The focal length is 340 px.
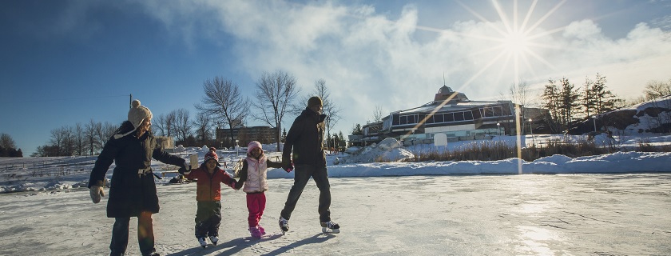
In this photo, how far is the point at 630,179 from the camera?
789 cm

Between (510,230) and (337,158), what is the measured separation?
20214mm

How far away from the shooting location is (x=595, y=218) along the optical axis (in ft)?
13.1

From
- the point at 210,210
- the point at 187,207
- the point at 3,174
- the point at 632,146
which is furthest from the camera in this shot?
the point at 3,174

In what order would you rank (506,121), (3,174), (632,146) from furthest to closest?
(506,121), (3,174), (632,146)

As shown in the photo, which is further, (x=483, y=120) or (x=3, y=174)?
(x=483, y=120)

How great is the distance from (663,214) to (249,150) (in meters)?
5.04

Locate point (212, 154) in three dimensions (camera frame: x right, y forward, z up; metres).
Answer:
(-1.40, 3.82, -0.31)

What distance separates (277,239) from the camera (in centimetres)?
357

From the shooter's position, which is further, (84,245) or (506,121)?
(506,121)

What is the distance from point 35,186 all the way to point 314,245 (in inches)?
627

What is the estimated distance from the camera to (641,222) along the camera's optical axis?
371cm

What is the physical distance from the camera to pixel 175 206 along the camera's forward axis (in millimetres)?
6602

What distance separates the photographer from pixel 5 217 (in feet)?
20.3

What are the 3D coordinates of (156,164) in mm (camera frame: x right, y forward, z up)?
(-13154, 24688, -2678)

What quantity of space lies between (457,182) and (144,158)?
8.07 m

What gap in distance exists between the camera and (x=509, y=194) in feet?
21.0

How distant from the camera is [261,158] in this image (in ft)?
13.4

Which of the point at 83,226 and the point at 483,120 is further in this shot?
the point at 483,120

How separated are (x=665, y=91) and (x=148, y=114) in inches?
2296

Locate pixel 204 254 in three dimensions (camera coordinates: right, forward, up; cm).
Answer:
(-121, 308, -116)

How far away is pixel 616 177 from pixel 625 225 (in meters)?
6.54

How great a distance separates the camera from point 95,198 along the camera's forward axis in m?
2.70
